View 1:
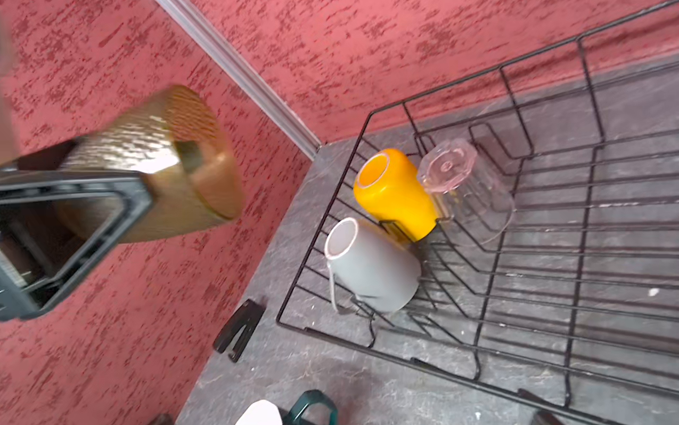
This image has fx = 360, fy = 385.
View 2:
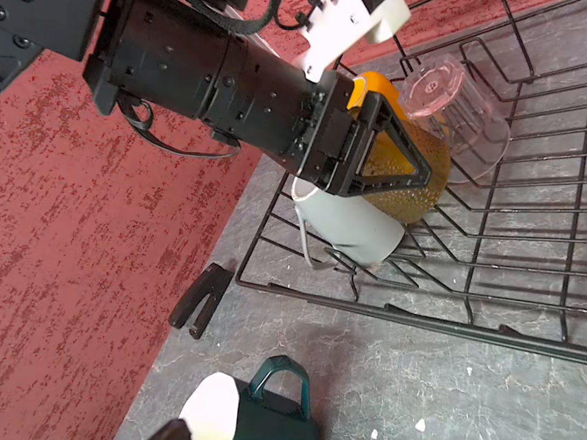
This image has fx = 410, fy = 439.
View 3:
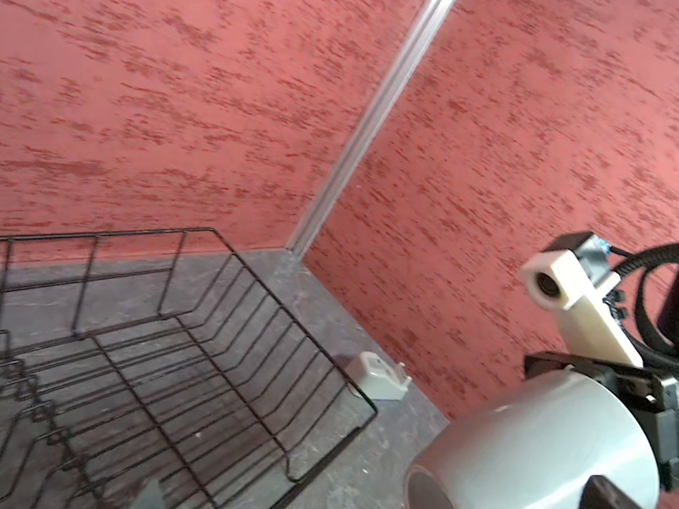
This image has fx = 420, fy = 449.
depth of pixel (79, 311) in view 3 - 0.505 meters.
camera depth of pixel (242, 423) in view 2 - 0.336 meters.
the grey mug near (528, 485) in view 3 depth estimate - 0.173 meters.
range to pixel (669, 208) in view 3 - 0.653 meters.
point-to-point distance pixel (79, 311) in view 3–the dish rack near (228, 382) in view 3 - 0.187 meters.
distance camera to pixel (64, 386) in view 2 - 0.730 meters.
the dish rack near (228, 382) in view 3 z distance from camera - 0.551 meters.
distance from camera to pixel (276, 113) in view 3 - 0.716 meters.
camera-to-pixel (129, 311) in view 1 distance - 0.673 meters.
